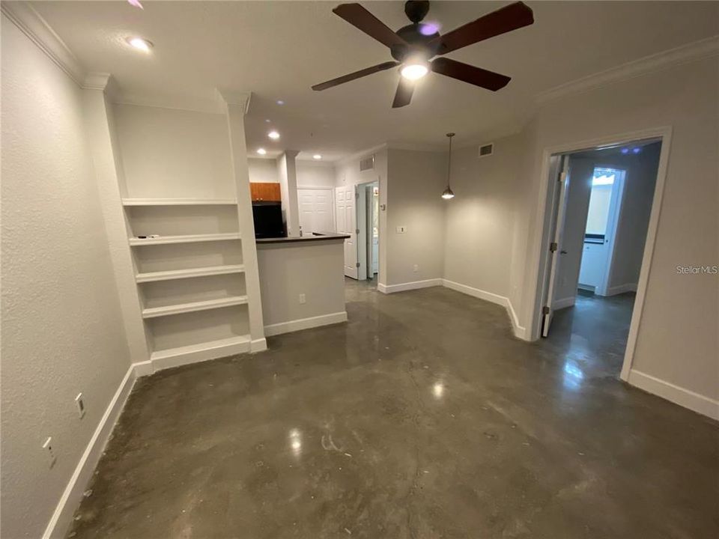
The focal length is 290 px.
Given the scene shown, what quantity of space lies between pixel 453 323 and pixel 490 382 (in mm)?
1365

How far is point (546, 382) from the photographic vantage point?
8.30 feet

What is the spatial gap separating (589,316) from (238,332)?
183 inches

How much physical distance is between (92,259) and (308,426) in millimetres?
1975

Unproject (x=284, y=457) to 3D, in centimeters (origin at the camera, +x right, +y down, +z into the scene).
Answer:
(-47, 118, 181)

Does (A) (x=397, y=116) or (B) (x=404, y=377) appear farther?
(A) (x=397, y=116)

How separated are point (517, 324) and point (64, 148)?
14.5 ft

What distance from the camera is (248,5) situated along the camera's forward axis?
5.03ft

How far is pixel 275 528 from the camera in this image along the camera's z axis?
1407mm

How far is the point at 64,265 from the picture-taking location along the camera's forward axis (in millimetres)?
1716

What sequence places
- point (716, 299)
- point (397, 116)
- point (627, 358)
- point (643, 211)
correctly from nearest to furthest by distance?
point (716, 299) → point (627, 358) → point (397, 116) → point (643, 211)

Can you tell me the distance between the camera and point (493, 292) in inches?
184

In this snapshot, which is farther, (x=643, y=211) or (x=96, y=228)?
(x=643, y=211)

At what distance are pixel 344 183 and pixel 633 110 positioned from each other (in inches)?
184

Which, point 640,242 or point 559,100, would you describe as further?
point 640,242

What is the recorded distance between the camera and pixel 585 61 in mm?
2160

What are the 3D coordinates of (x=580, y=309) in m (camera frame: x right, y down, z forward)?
(3.30, 0.60, 4.31)

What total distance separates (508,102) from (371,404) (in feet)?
10.6

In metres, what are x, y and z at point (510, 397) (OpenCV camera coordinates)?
(1.23, 1.04, 2.35)

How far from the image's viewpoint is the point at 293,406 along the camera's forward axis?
7.50 ft

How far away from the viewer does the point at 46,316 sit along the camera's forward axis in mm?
1495

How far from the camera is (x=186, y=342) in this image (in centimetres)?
305

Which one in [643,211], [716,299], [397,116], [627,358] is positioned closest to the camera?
[716,299]
